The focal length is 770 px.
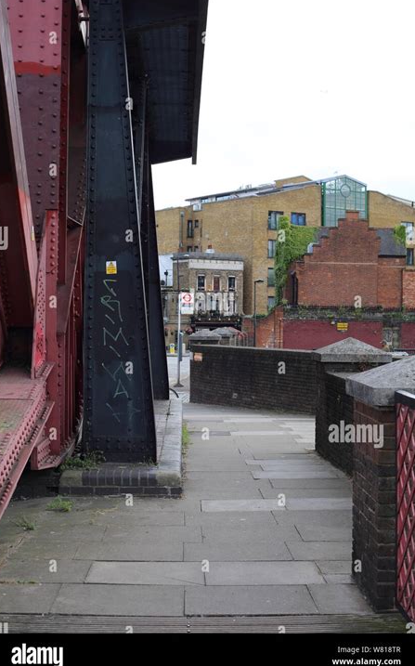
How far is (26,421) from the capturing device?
5726mm

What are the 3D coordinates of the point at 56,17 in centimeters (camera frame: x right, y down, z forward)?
(-158, -329, 796)

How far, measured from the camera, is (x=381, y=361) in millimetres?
11353

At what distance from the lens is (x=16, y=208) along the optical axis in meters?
5.72

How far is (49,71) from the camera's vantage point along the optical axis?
26.2ft

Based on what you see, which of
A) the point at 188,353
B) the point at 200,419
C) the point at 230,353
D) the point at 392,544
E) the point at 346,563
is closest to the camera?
the point at 392,544

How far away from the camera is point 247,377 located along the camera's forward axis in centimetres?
2241

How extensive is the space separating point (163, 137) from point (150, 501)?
1061cm

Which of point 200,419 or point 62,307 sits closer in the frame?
point 62,307

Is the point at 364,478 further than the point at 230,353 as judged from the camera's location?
No

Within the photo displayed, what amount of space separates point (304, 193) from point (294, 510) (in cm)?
7356

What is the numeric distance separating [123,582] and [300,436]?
30.5 ft

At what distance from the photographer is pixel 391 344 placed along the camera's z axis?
50843 millimetres

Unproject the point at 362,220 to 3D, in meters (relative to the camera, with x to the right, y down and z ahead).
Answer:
(11.20, -8.11, 55.39)

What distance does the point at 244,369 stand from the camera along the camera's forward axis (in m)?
22.7

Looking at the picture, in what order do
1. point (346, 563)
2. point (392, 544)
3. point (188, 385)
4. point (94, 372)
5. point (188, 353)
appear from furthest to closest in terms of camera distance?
point (188, 353), point (188, 385), point (94, 372), point (346, 563), point (392, 544)

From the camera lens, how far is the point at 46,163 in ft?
26.0

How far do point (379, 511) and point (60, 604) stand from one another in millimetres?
2166

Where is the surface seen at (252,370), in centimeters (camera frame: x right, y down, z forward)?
(131, 107, 2211)

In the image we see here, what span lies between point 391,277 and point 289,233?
8.16 metres

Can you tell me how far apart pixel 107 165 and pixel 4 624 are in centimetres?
551

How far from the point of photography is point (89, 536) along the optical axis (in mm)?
6698

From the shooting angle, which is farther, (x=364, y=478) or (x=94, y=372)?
(x=94, y=372)
